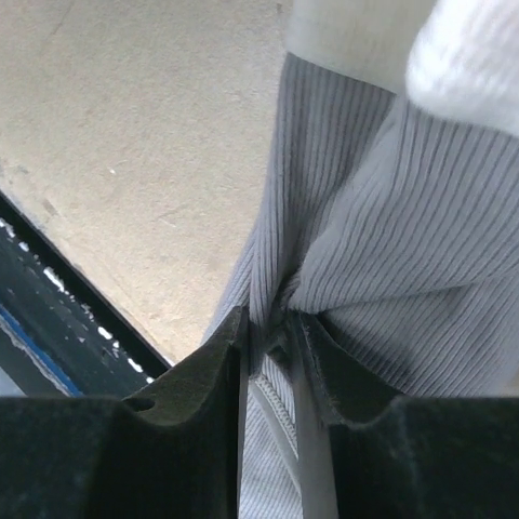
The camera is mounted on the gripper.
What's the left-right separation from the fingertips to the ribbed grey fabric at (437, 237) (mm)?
The left-right offset of the ribbed grey fabric at (437, 237) with respect to the end effector is 39 millimetres to the right.
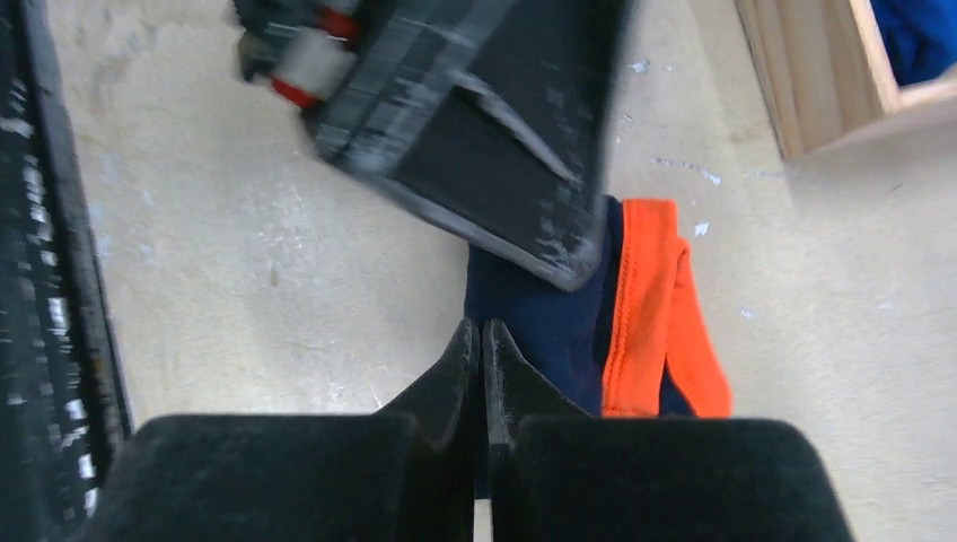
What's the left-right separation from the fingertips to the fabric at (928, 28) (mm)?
The left-right offset of the fabric at (928, 28) with respect to the end effector is 143 millimetres to the right.
